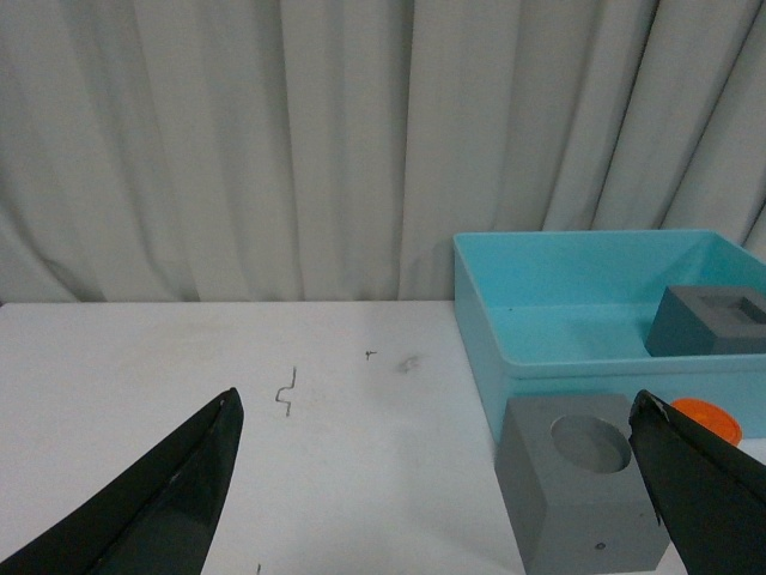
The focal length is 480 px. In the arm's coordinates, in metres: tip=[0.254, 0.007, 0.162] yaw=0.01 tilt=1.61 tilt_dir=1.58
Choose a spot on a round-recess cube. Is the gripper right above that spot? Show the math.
Round-recess cube: at (581, 496)
Going straight down, the gripper lands: below the image
Error right in the image ≈ 0.113 m
Error up in the image ≈ 0.114 m
Image right, in the arm's axes = (cos(yaw), sin(yaw)) = (cos(0.01), sin(0.01)) = (1.000, 0.010)
Image up, in the arm's axes = (-sin(yaw), cos(yaw)) = (-0.010, 1.000)
Move = error right × image right + error up × image up = 0.113 × (1.000, 0.010) + 0.114 × (-0.010, 1.000) = (0.112, 0.115) m
New position = tip + move = (0.254, 0.007) + (0.112, 0.115) = (0.366, 0.122) m
Distance to move = √(0.112² + 0.115²) = 0.161 m
Lined up (within 0.02 m)? 0.161 ≥ 0.02, so no
